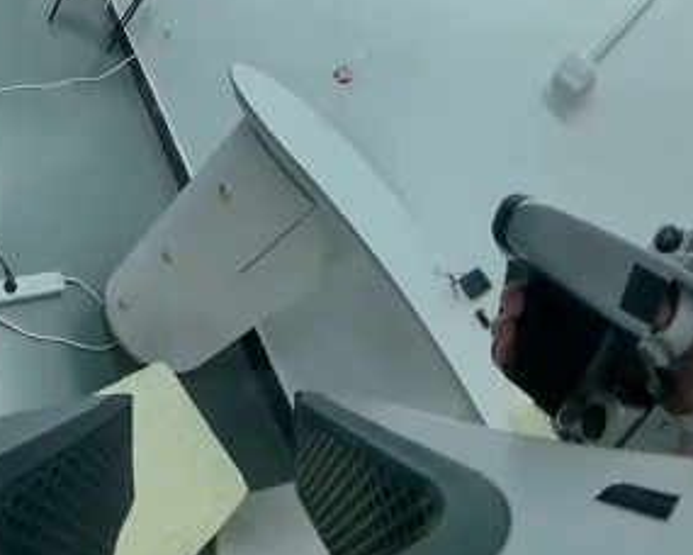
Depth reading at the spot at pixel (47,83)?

114.6 centimetres.

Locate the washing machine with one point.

I can't tell, because I don't see any washing machine.

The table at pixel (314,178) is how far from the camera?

53.8 centimetres.

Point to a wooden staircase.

I don't see any wooden staircase in this image.

